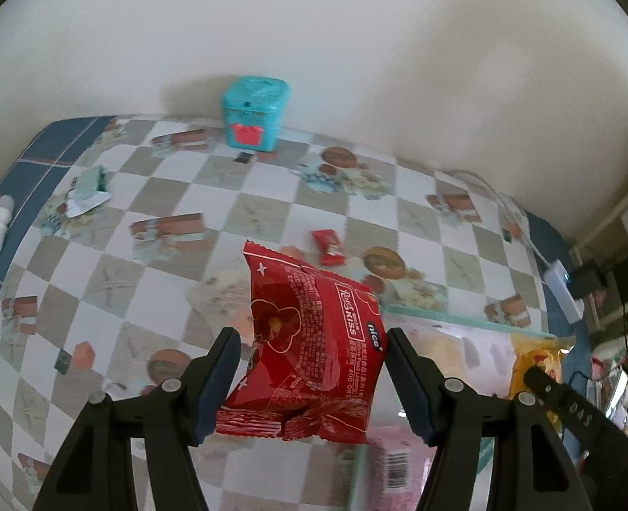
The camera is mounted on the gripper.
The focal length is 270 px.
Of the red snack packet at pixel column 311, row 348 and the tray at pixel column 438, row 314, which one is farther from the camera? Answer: the tray
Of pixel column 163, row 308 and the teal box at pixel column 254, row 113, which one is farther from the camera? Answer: the teal box at pixel column 254, row 113
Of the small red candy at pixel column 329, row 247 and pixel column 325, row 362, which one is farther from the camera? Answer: the small red candy at pixel column 329, row 247
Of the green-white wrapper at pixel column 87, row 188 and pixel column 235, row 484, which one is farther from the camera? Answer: the green-white wrapper at pixel column 87, row 188
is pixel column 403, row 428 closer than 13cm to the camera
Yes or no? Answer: no
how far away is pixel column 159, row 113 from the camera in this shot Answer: 37.4cm
